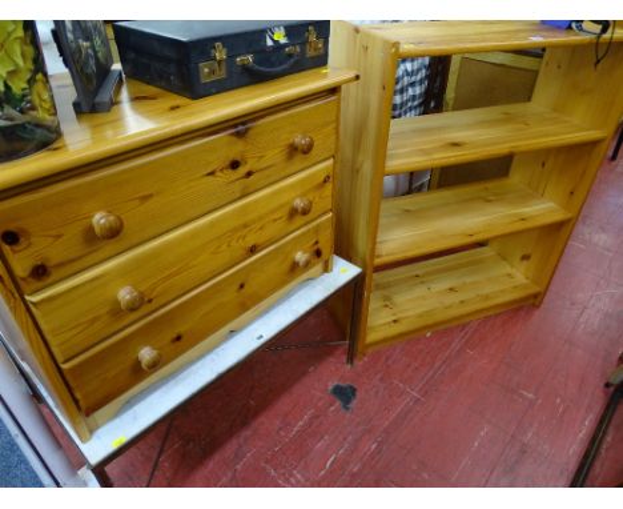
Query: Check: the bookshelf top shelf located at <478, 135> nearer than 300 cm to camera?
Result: yes
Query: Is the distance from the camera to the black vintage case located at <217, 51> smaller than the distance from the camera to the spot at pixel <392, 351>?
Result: yes
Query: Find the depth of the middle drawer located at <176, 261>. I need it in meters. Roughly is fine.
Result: 1.21
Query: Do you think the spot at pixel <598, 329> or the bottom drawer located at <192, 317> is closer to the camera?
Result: bottom drawer located at <192, 317>
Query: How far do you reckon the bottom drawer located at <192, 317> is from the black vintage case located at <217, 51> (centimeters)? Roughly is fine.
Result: 55
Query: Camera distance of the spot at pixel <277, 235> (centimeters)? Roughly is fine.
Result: 140
